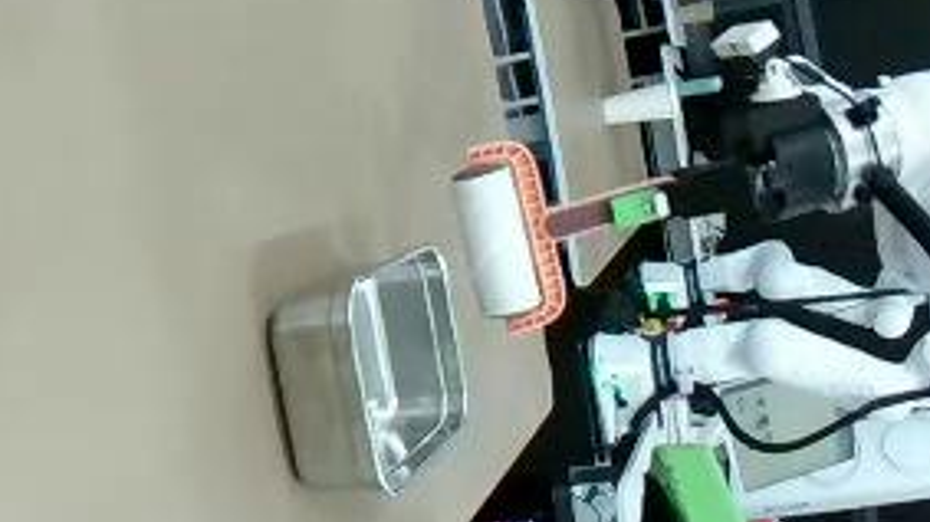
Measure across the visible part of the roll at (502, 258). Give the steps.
Actual span ≈ 10.5 cm
Edges: (480, 165), (515, 312)
Apparent span = sqrt((515 - 480)^2 + (312 - 165)^2) = 151 px
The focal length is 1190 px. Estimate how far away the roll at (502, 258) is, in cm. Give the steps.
Distance = focal length * actual span / apparent span = 1190 * 10.5 / 151 = 82.7 cm
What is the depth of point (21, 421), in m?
0.45
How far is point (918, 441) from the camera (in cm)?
375.2
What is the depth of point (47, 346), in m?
0.47
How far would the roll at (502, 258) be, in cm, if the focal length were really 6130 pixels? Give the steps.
Distance = focal length * actual span / apparent span = 6130 * 10.5 / 151 = 426.3 cm
